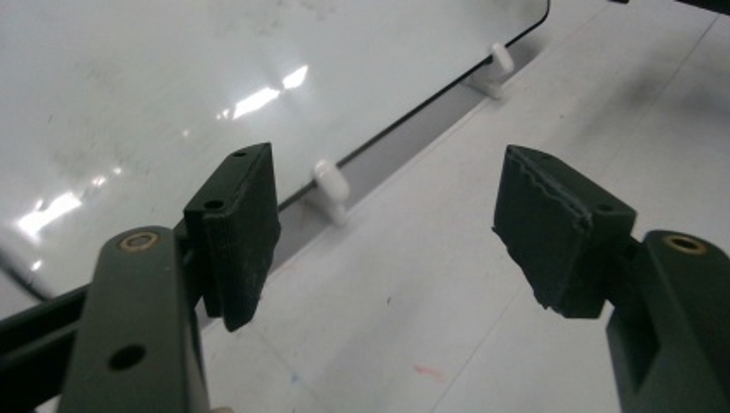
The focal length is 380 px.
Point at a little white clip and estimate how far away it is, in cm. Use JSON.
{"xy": [331, 181], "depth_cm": 18.5}
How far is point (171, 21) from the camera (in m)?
0.158
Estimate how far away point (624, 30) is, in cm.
38.3
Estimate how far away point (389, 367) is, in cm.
16.4
